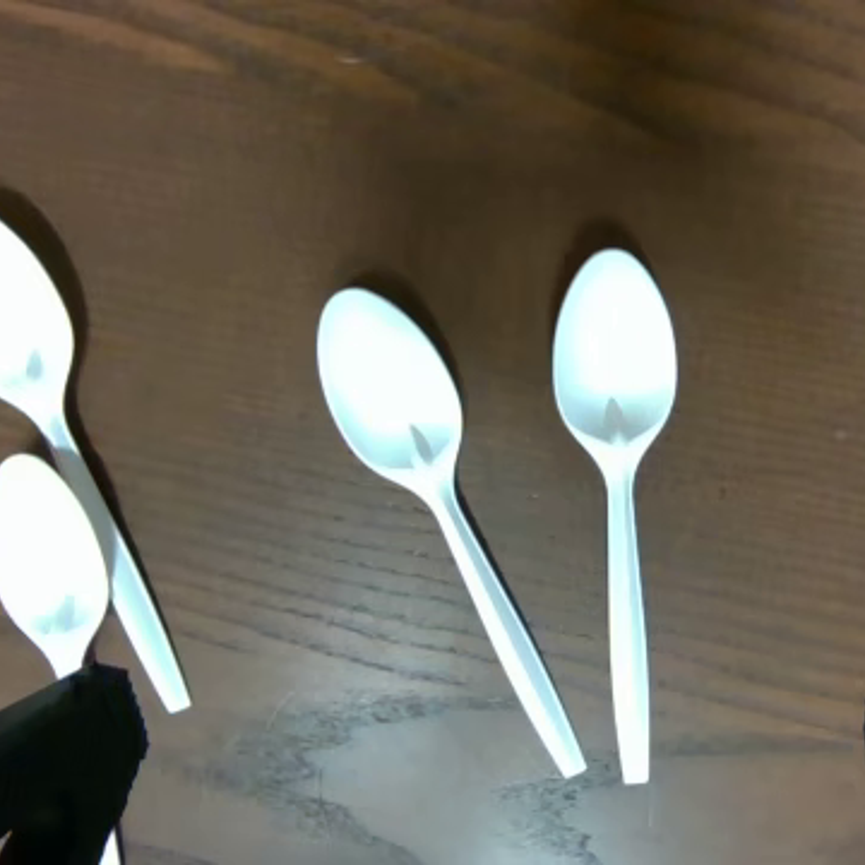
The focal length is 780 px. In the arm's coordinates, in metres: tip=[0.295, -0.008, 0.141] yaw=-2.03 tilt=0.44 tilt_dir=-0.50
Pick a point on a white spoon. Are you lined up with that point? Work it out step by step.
White spoon: at (42, 541)
Where the gripper would land: (480, 531)
Offset right in the picture ≈ -0.134 m
Offset up in the picture ≈ -0.004 m
Picture right, in the arm's axes = (cos(yaw), sin(yaw)) = (cos(-2.03), sin(-2.03)) = (-0.443, -0.896)
Picture up, in the arm's axes = (-sin(yaw), cos(yaw)) = (0.896, -0.443)
Move = offset right · picture right + offset up · picture up = -0.134 · (-0.443, -0.896) + (-0.004) · (0.896, -0.443) = (0.056, 0.122) m
New position = tip + move = (0.295, -0.008) + (0.056, 0.122) = (0.351, 0.114) m
Distance to move = √(0.056² + 0.122²) = 0.134 m
Lined up (within 0.02 m)? 0.134 ≥ 0.02, so no
